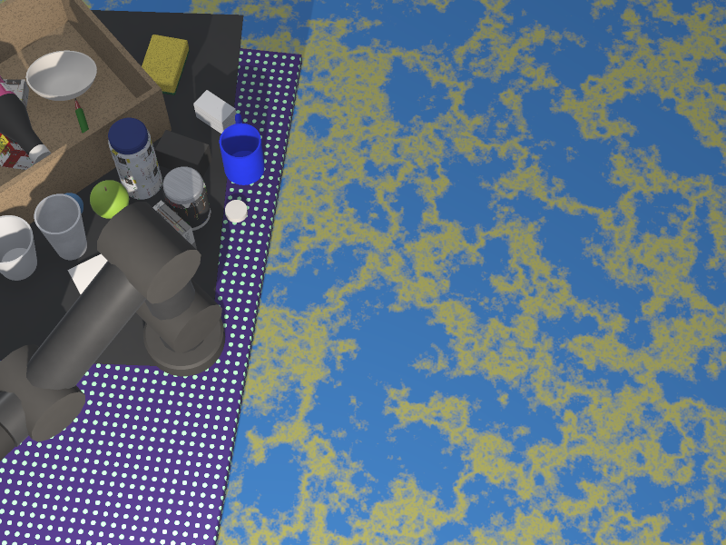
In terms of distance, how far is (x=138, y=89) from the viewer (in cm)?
208.9

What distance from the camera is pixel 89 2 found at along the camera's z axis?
306.4 cm

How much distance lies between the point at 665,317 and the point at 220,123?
111.8 cm

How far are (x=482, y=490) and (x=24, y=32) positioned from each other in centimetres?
122.0

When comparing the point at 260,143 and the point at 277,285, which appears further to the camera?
the point at 277,285

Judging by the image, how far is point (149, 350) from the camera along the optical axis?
1906mm

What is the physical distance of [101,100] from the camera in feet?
7.010

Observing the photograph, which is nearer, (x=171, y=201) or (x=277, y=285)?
(x=171, y=201)

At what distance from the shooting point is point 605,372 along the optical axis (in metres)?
2.646

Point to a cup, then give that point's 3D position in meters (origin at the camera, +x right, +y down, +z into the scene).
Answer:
(60, 219), at (-0.469, -0.082, 1.989)

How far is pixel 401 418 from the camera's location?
260.3cm

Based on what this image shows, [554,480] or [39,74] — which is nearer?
[39,74]

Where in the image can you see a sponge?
(166, 62)

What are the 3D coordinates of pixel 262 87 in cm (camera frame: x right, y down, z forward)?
(-16.8, -31.0, 215.4)

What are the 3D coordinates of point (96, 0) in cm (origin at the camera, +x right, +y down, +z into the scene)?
(-63.7, -65.0, 306.6)

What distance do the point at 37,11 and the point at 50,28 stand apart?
0.057m

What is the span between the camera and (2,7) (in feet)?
6.811

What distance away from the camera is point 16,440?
1723mm

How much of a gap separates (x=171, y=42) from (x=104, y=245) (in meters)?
0.620
